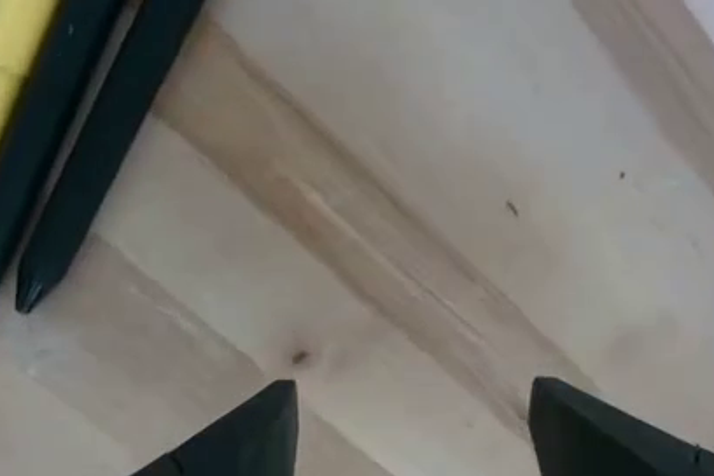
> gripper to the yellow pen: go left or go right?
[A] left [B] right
[A] left
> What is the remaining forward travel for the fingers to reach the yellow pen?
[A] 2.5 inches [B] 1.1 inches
[B] 1.1 inches
